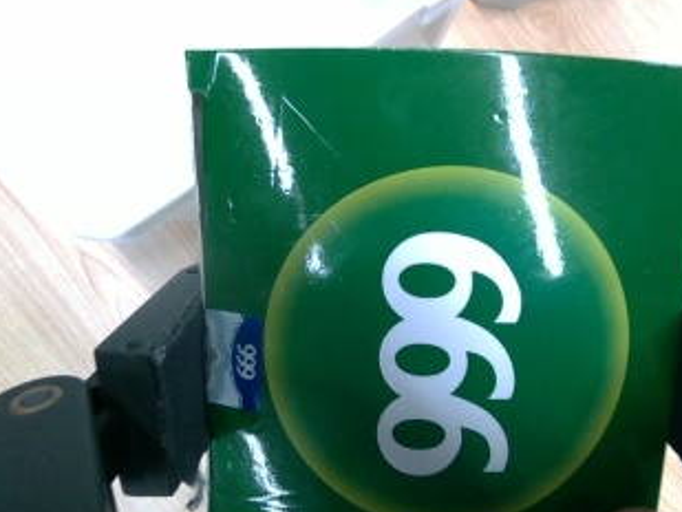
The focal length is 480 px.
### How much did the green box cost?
Can't tell from the photo.

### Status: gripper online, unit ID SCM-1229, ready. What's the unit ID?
SCM-1229

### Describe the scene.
A shiny green box with a large yellow-edged circle and white digits fills much of the view, with black gripper parts at the sides. Behind it are a light wood-grain surface and a large white object at the upper left.

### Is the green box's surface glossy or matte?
Glossy.

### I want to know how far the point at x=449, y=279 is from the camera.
6.8 centimeters.

